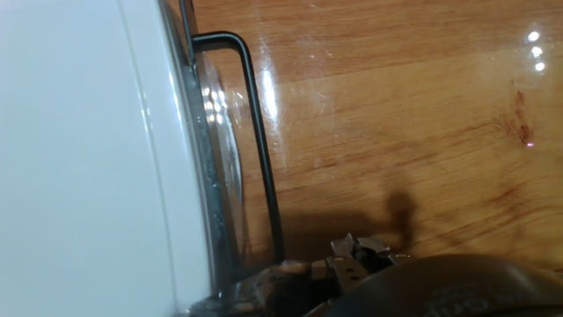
* **the spot at pixel (x=188, y=232) range from camera:** 0.175 metres.
* **the spot at pixel (x=221, y=158) depth:** 0.229 metres.
* **the spot at pixel (x=70, y=87) camera distance:** 0.169 metres.
* **distance from camera to the spot at pixel (x=75, y=77):** 0.169 metres.
* **estimated depth of the spot at pixel (x=194, y=254):** 0.176 metres.
